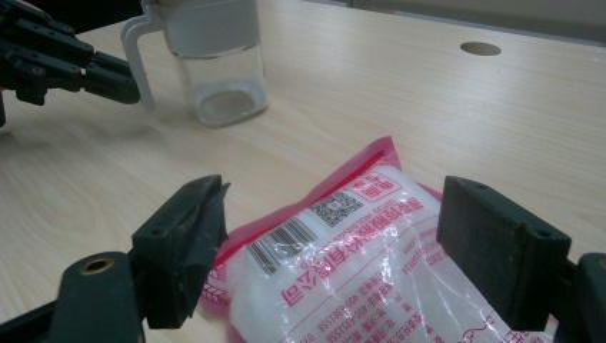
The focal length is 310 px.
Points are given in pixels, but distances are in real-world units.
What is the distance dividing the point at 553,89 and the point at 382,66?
17.9 centimetres

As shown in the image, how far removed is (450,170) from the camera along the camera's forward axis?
0.770 feet

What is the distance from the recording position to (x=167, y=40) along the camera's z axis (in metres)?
0.253

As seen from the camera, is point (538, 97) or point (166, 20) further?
point (538, 97)

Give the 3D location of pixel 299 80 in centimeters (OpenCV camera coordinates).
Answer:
(-0.4, -10.3, 35.3)

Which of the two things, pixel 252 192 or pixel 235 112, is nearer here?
pixel 252 192

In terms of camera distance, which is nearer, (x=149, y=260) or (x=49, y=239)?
(x=149, y=260)

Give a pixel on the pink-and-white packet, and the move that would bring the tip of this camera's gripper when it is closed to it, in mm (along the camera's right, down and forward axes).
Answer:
[343,263], offset (9, 33, 20)

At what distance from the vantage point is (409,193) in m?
0.161

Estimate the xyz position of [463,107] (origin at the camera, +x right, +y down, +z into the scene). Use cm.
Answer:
(15.6, -6.2, 30.0)

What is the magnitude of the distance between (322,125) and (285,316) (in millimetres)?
192

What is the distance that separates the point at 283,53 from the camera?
1.352 ft

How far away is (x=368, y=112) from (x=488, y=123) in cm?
10.8

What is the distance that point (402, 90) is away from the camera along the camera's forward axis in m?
0.328

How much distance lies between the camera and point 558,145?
254mm

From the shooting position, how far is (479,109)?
0.297m

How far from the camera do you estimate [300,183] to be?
0.231 meters

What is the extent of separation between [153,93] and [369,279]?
31.8cm
